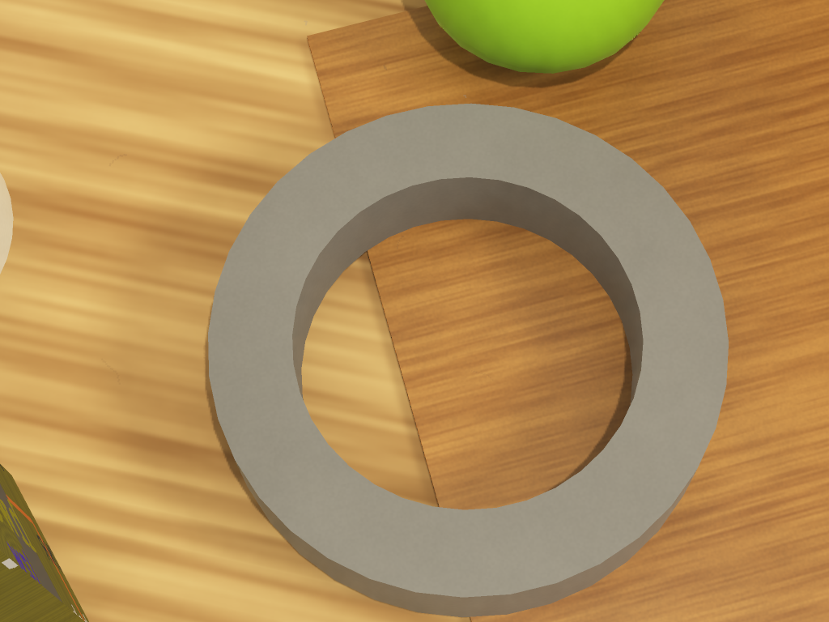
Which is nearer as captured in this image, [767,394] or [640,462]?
[640,462]

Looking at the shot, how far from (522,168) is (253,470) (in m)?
0.09

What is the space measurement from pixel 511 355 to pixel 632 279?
0.04 meters

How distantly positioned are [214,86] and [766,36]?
136 millimetres

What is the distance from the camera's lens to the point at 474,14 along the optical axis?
38.5 cm

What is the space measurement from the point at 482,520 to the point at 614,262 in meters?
0.07

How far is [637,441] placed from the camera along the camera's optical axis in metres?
0.36

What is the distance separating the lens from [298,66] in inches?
16.81

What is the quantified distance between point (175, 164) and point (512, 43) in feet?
0.29

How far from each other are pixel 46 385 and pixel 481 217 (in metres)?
0.11

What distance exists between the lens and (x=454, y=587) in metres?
0.36

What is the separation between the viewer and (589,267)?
1.320 ft

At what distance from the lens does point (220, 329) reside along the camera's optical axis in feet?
1.23

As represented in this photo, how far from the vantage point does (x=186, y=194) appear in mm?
416

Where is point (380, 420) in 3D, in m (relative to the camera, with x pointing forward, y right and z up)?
(0.396, -0.008, -0.025)

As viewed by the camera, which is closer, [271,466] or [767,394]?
[271,466]

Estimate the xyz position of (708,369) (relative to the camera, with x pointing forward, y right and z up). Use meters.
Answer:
(0.370, 0.063, -0.013)

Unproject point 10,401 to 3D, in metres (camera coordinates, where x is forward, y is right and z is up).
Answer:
(0.399, -0.093, -0.021)

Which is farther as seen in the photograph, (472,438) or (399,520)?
(472,438)

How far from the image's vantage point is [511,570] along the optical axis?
0.36 m

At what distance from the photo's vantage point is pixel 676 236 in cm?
38.1
